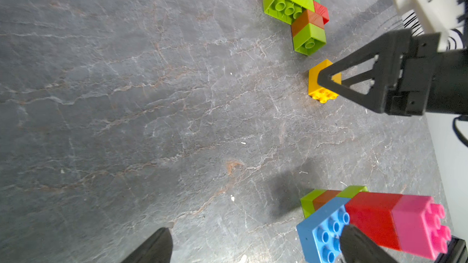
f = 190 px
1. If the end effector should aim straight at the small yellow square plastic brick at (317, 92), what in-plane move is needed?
8.8 cm to the right; 1.9 cm up
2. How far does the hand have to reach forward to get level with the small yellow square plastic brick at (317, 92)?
about 19.2 cm
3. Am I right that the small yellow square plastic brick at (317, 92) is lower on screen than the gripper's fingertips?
no
